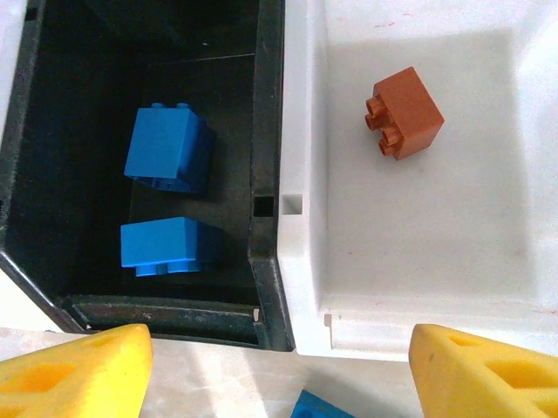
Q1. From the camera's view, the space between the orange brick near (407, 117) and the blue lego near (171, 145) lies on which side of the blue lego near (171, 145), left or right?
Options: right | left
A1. right

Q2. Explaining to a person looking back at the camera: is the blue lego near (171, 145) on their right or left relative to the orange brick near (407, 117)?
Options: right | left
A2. right

